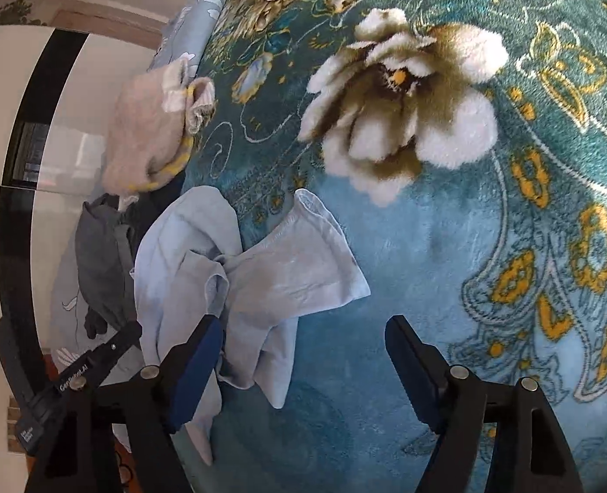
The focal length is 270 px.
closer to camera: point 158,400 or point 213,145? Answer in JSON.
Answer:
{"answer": "point 158,400"}
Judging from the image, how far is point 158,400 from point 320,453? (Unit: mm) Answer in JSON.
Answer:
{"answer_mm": 170}
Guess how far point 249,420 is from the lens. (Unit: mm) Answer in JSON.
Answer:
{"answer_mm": 237}
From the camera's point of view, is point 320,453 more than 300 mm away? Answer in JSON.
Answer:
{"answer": false}
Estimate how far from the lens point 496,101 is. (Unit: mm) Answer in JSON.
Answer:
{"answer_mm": 98}
